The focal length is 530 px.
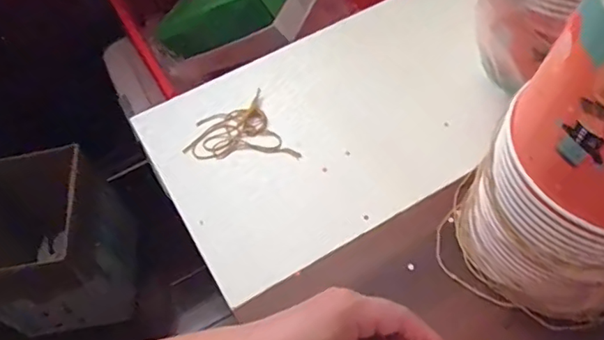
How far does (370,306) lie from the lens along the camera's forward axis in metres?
0.333

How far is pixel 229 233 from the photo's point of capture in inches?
21.69

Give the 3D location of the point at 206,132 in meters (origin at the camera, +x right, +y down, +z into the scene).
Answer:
(-0.111, -0.043, 0.621)

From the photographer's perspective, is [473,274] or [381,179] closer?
[473,274]

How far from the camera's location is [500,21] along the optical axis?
1.826 ft

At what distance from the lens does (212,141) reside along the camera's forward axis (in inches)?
24.16

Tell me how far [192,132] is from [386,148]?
0.224 m

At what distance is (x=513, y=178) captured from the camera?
0.413m

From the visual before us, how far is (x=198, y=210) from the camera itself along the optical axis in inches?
22.34

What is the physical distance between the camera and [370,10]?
71.5 cm

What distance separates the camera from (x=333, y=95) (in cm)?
64.7

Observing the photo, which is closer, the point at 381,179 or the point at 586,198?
the point at 586,198

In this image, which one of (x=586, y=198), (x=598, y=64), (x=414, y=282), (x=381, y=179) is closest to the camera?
(x=598, y=64)

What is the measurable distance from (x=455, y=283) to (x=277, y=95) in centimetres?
29.9

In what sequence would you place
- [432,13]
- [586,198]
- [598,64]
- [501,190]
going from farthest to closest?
[432,13] > [501,190] > [586,198] > [598,64]

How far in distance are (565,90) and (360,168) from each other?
0.900ft

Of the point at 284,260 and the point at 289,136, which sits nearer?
the point at 284,260

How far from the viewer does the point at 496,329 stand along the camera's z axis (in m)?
0.475

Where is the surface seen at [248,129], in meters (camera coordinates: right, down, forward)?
(-0.062, -0.046, 0.619)

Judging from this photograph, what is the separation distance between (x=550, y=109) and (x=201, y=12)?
2.135ft

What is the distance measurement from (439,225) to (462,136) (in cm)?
12.0

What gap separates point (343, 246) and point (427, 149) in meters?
0.154

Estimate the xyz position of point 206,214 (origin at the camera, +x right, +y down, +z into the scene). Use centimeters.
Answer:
(-10.2, 4.7, 56.5)
